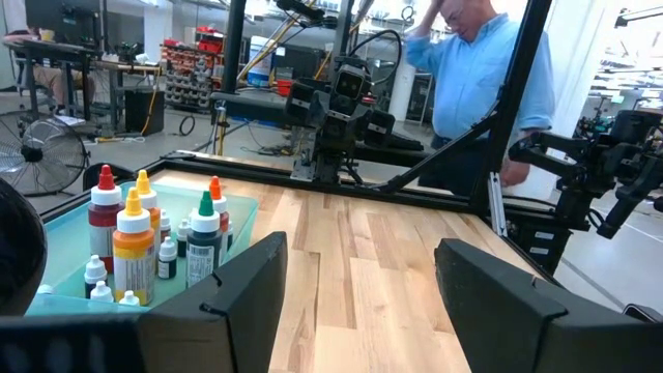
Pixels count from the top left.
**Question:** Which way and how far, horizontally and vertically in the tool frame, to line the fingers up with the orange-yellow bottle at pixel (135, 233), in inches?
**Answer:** Left: 6.6 in, down: 2.6 in.

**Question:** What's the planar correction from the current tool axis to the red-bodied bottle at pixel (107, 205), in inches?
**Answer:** Left: 8.0 in, down: 2.1 in.

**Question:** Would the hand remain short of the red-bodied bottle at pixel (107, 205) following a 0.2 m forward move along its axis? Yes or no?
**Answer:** No.

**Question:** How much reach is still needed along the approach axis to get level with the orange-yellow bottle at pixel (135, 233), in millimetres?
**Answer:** 137 mm.

